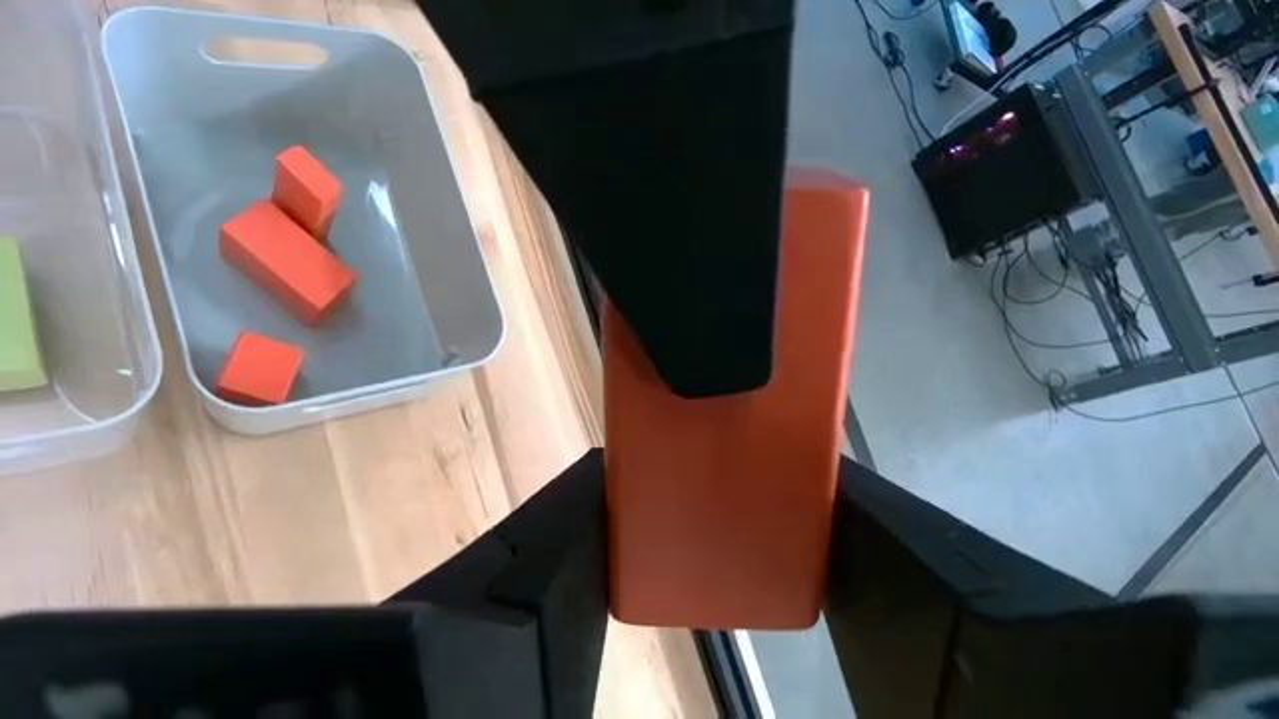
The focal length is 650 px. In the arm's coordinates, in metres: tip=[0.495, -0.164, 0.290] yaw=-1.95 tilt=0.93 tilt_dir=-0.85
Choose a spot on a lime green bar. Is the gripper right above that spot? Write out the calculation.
Lime green bar: pixel (20, 350)
Spot straight below the gripper: (716, 471)
Error right in the picture: about -0.167 m
Error up in the picture: about 0.089 m
Picture right, in the arm's axes = (cos(yaw), sin(yaw)) = (cos(-1.95), sin(-1.95)) = (-0.370, -0.929)
Picture up, in the arm's axes = (-sin(yaw), cos(yaw)) = (0.929, -0.370)
Move = error right * picture right + error up * picture up = -0.167 * (-0.370, -0.929) + 0.089 * (0.929, -0.370) = (0.144, 0.122) m
Target = tip + move = (0.495, -0.164) + (0.144, 0.122) = (0.639, -0.042) m
Length of the move = sqrt(0.144^2 + 0.122^2) = 0.189 m
Lined up (within 0.02 m)? 0.189 >= 0.02, so no
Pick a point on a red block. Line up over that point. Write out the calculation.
Red block: pixel (272, 250)
Spot straight below the gripper: (716, 471)
Error right in the picture: about -0.091 m
Error up in the picture: about 0.168 m
Picture right, in the arm's axes = (cos(yaw), sin(yaw)) = (cos(-1.95), sin(-1.95)) = (-0.370, -0.929)
Picture up, in the arm's axes = (-sin(yaw), cos(yaw)) = (0.929, -0.370)
Move = error right * picture right + error up * picture up = -0.091 * (-0.370, -0.929) + 0.168 * (0.929, -0.370) = (0.190, 0.022) m
Target = tip + move = (0.495, -0.164) + (0.190, 0.022) = (0.685, -0.142) m
Length of the move = sqrt(0.190^2 + 0.022^2) = 0.191 m
Already lined up (within 0.02 m)? 0.191 >= 0.02, so no
